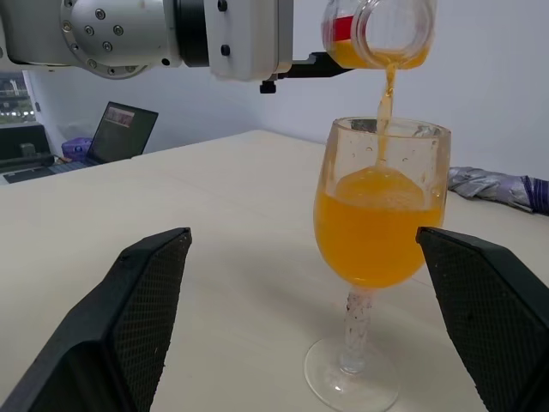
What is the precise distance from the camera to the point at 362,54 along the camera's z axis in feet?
0.51

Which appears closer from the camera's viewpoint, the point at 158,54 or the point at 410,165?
the point at 410,165

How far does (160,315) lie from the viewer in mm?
76

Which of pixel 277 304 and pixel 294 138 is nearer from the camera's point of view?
pixel 277 304

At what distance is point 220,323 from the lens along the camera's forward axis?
27.7 cm

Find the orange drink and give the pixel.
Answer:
[388,87]

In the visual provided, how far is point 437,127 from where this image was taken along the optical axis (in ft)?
0.53

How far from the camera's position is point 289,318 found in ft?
0.93

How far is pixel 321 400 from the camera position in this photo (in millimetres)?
218

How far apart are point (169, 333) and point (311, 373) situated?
0.18 metres

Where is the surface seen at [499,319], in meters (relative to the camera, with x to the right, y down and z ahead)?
(0.046, 0.023, 0.067)

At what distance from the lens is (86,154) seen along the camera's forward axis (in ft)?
3.52

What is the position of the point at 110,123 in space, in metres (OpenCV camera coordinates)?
(-0.523, -0.272, 1.115)

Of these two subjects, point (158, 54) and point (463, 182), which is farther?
point (463, 182)

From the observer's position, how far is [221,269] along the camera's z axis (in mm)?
345

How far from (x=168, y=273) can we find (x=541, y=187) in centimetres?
57.6

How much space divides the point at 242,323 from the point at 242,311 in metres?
0.01

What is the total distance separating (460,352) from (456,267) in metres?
0.02
